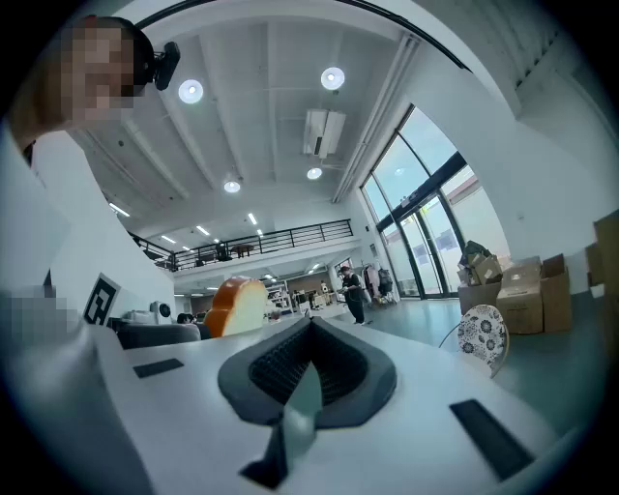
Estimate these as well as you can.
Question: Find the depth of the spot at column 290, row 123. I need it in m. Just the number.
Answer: 3.839

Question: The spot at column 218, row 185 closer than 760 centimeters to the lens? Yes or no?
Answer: yes

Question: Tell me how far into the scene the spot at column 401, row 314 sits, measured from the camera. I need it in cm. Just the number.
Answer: 302.0

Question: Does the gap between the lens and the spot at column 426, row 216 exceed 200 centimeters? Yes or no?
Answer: yes

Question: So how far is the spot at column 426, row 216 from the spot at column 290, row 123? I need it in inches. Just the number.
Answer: 189.4

